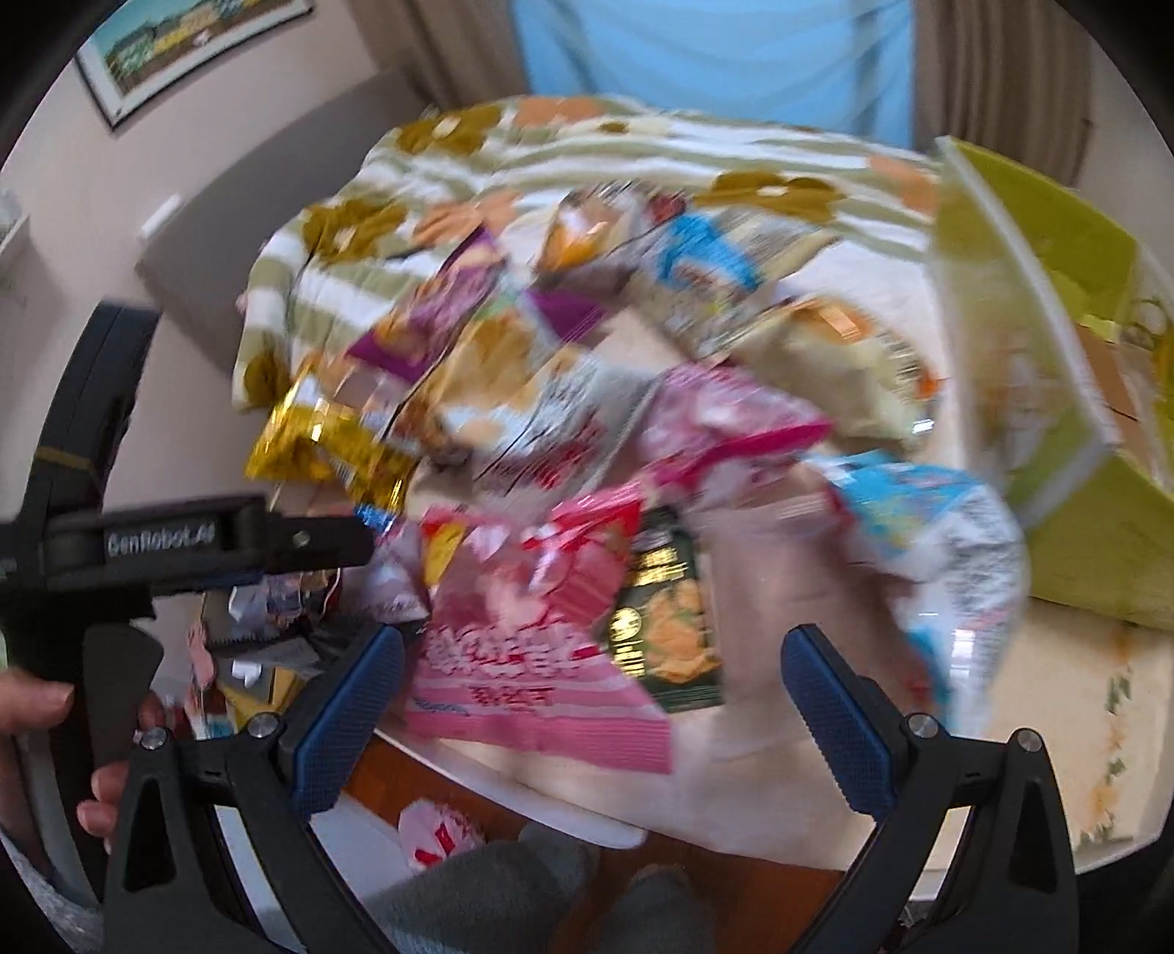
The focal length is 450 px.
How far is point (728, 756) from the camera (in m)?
0.166
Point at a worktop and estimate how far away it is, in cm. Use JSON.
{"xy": [734, 800], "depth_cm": 15.6}
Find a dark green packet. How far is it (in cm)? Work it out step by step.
Position in the image: (672, 632)
Edges: (607, 623), (704, 602)
Span in the image = √((704 - 607)² + (623 - 602)²) = 99 px
True span ≈ 4.5 cm
Distance = focal length · true span / span in the image = 450 · 4.5 / 99 = 20.5 cm
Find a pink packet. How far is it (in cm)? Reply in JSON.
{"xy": [544, 676], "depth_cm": 15.7}
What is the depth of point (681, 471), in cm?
19.7
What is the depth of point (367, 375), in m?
0.298
